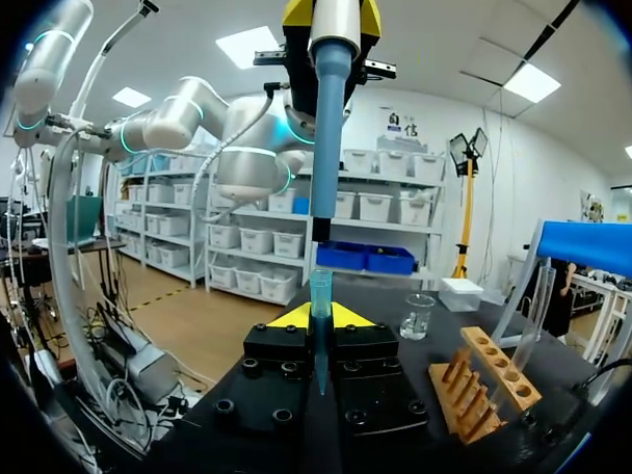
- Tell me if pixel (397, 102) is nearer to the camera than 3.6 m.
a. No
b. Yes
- b
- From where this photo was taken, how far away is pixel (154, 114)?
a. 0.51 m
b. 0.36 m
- b
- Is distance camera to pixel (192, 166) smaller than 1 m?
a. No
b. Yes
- a
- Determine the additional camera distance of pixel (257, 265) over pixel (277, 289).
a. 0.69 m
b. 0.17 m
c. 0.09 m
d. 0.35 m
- d
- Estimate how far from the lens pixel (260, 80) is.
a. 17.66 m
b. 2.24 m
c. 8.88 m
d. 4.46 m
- b
